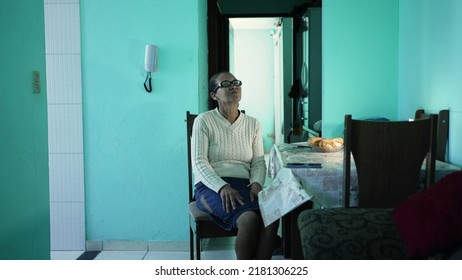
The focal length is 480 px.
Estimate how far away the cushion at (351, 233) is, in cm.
130.8
